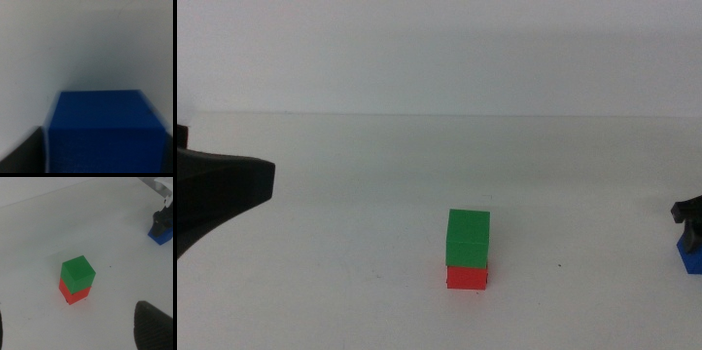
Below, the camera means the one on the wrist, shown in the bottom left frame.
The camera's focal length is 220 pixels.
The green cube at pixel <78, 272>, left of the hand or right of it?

Looks like right.

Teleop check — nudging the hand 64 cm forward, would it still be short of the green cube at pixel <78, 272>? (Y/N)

N

